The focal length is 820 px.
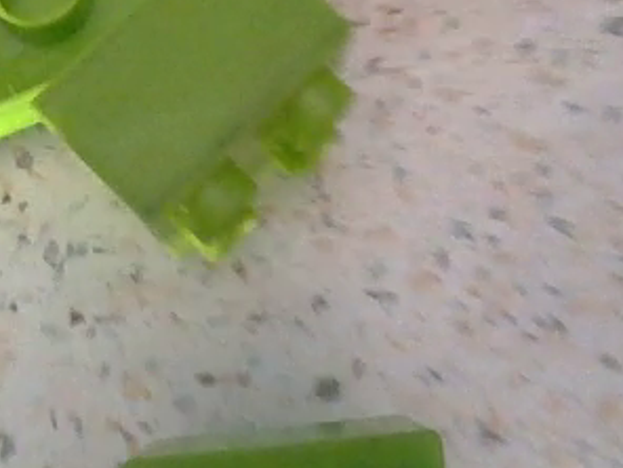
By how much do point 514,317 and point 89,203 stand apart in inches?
2.52

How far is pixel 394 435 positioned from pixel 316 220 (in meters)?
0.041

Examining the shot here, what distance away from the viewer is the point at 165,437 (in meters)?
0.114

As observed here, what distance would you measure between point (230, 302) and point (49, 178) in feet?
0.104

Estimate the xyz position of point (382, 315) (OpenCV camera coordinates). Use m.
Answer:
(0.010, 0.012, 0.119)

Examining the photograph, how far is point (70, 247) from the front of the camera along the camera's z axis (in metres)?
0.117

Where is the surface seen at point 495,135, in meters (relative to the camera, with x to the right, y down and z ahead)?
(0.027, -0.014, 0.124)

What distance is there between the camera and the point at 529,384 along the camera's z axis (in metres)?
0.119

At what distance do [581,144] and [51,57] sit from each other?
0.078m

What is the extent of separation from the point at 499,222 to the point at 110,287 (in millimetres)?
58

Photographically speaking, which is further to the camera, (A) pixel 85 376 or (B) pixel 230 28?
(A) pixel 85 376

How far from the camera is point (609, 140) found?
0.411ft

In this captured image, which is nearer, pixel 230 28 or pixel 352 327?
pixel 230 28

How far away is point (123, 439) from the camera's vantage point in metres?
0.113

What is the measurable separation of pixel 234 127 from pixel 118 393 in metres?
0.046

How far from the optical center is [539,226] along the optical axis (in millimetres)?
122

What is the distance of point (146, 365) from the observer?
0.115 m

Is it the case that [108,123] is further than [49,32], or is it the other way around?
[49,32]

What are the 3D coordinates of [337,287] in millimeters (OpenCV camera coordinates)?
(4, 8, 119)

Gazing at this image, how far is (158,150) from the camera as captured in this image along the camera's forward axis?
3.48 inches

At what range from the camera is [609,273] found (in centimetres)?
12.2
